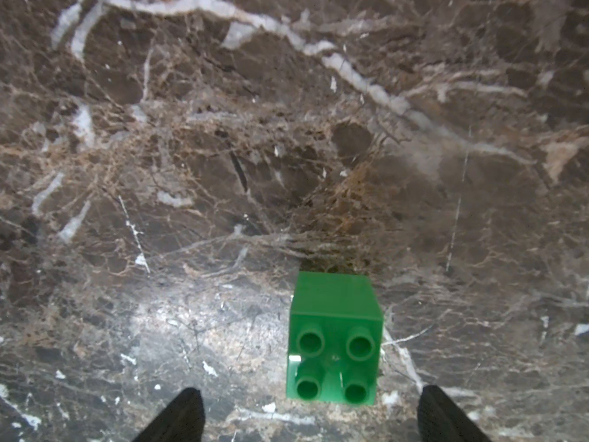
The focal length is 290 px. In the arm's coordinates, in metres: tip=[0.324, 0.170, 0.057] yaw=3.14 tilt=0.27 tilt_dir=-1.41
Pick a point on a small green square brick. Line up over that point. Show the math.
Small green square brick: at (336, 317)
Where the gripper would land: (313, 397)
Offset right in the picture ~ 0.008 m
Offset up in the picture ~ 0.025 m
Picture right, in the arm's axes = (cos(yaw), sin(yaw)) = (cos(3.14), sin(3.14)) = (-1.000, 0.002)
Picture up, in the arm's axes = (-sin(yaw), cos(yaw)) = (-0.002, -1.000)
Move = offset right * picture right + offset up * picture up = 0.008 * (-1.000, 0.002) + 0.025 * (-0.002, -1.000) = (-0.008, -0.025) m
New position = tip + move = (0.324, 0.170) + (-0.008, -0.025) = (0.316, 0.145) m
Length of the move = sqrt((-0.008)**2 + (-0.025)**2) = 0.026 m
Lined up already (within 0.02 m)? 0.026 >= 0.02, so no
